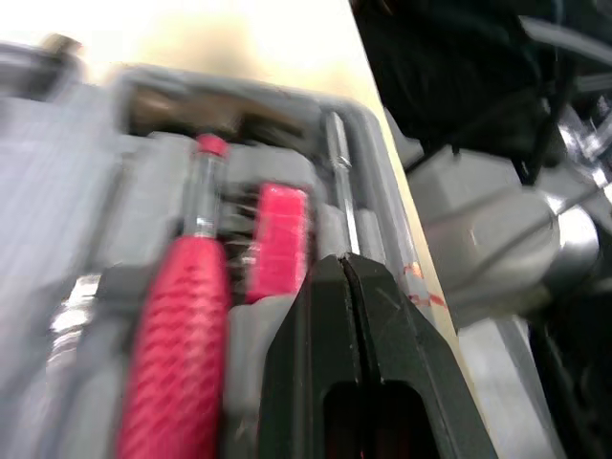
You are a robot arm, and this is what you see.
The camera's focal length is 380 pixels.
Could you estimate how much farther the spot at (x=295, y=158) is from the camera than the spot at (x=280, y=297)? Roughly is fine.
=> about 39 millimeters
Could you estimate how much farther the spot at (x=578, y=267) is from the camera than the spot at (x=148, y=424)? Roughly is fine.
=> about 168 millimeters
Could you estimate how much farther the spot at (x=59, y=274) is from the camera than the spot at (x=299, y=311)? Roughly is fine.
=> about 30 millimeters
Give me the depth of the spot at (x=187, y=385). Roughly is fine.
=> about 90 millimeters
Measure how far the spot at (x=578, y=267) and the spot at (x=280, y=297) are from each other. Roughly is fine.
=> about 239 millimeters
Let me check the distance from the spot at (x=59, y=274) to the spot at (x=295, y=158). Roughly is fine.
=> about 88 millimeters
